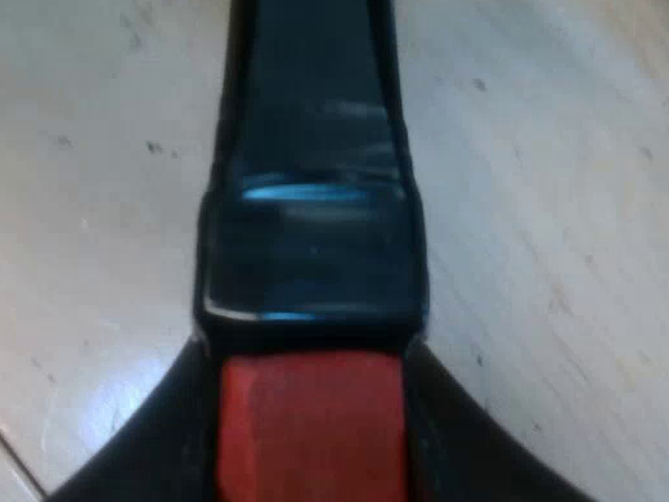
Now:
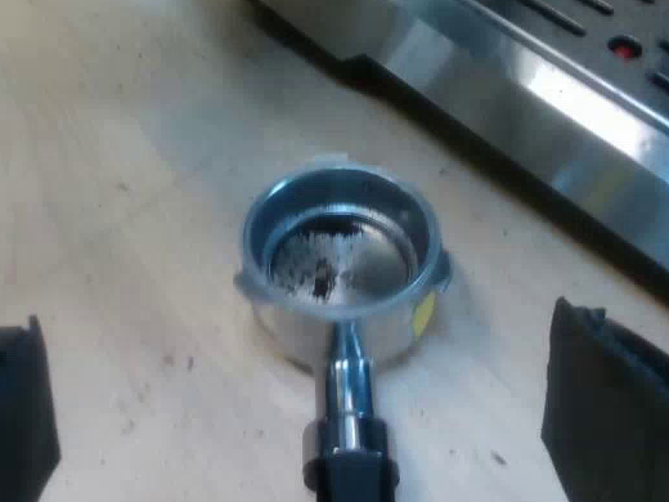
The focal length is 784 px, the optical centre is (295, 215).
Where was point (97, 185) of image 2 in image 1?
out of view
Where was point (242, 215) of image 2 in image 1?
out of view
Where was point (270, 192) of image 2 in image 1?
out of view
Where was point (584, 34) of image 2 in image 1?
out of view
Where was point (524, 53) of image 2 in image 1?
out of view
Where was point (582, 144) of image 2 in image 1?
out of view
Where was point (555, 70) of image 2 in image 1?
out of view
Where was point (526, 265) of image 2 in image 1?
out of view
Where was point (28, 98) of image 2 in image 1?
out of view
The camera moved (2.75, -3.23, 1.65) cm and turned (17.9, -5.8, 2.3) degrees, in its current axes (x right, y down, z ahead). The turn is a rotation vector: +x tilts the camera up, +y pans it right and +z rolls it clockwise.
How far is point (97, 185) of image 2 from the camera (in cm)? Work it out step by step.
Same point in image 1: out of view, so can't triangulate
Estimated depth ≈ 29.2 cm
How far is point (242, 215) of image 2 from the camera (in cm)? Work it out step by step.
Same point in image 1: out of view, so can't triangulate
Estimated depth ≈ 28.4 cm
